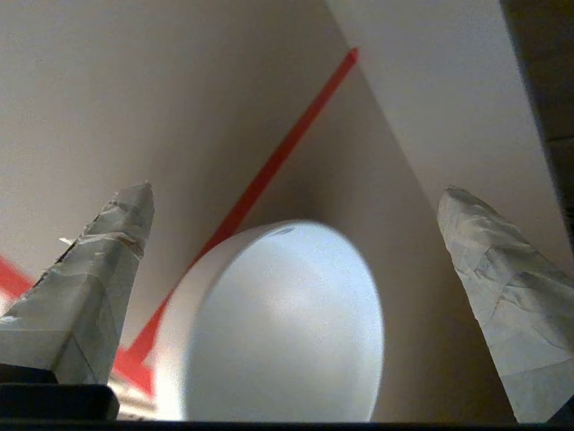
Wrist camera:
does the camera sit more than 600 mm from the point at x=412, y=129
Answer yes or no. no
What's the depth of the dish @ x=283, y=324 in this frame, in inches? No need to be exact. 8 in
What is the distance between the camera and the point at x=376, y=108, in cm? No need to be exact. 32 cm
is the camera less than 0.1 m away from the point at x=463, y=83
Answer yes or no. no
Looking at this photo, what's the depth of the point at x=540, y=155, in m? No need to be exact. 0.29 m
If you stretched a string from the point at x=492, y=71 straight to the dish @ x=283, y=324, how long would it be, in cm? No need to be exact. 21 cm
